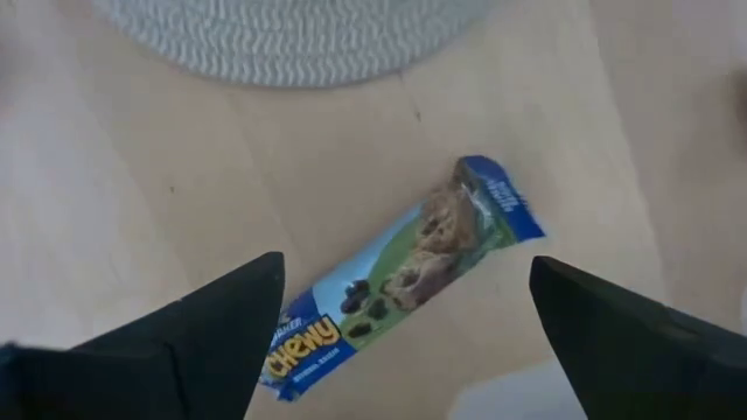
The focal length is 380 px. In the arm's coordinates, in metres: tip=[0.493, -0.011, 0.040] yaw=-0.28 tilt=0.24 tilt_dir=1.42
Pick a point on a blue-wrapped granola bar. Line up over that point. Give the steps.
Blue-wrapped granola bar: pixel (403, 280)
Where the gripper would land: (402, 249)
Gap right in the image ~ 0.000 m
Gap up in the image ~ -0.011 m
Image right, in the arm's axes = (cos(yaw), sin(yaw)) = (cos(-0.28), sin(-0.28)) = (0.961, -0.276)
Image up, in the arm's axes = (-sin(yaw), cos(yaw)) = (0.276, 0.961)
Move = gap right * image right + gap up * image up = 0.000 * (0.961, -0.276) + (-0.011) * (0.276, 0.961) = (-0.003, -0.011) m
New position = tip + move = (0.493, -0.011) + (-0.003, -0.011) = (0.490, -0.022) m
Distance to move = sqrt((-0.003)**2 + (-0.011)**2) = 0.011 m
Lined up to begin with (within 0.02 m)? 0.011 < 0.02, so yes
